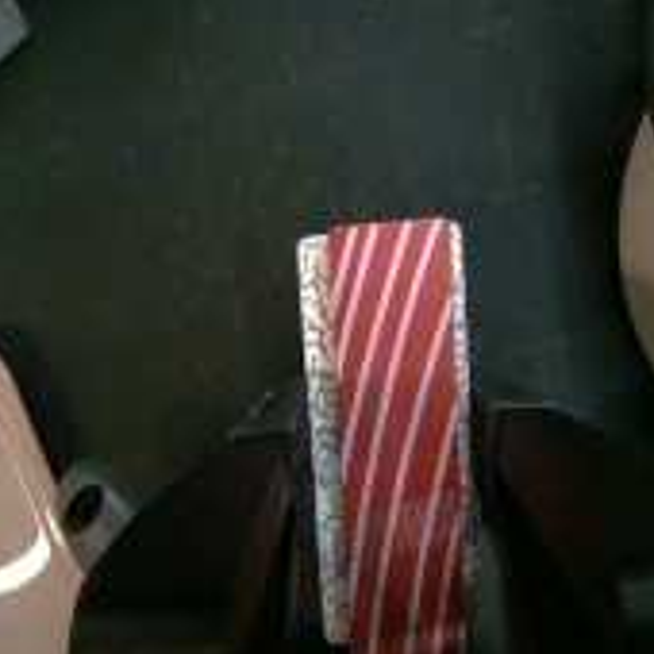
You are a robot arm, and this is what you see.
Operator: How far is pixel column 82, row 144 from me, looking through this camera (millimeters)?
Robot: 210 millimeters.
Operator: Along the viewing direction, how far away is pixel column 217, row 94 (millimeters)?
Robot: 210 millimeters.
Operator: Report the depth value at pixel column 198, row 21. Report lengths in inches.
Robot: 8.3 inches.
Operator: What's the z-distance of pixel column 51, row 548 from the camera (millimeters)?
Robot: 204 millimeters.
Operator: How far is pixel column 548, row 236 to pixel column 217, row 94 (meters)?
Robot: 0.120 meters.
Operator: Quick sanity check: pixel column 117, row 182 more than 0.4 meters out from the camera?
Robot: No.
